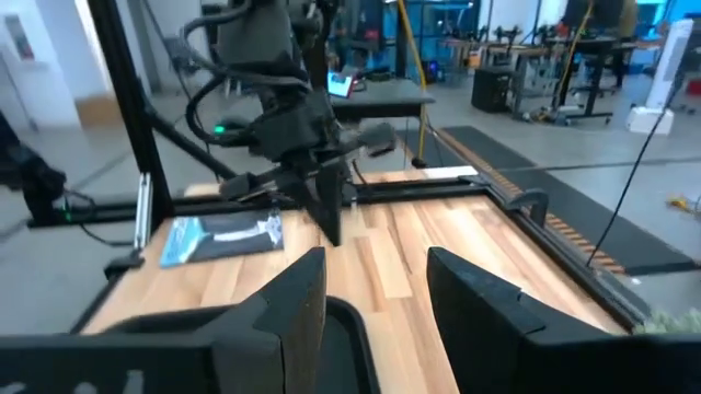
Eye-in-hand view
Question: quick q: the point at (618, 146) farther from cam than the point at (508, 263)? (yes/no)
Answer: Yes

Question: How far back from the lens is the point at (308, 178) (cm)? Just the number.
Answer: 35

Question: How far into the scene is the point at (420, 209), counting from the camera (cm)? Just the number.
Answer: 77

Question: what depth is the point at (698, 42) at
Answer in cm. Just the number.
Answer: 348

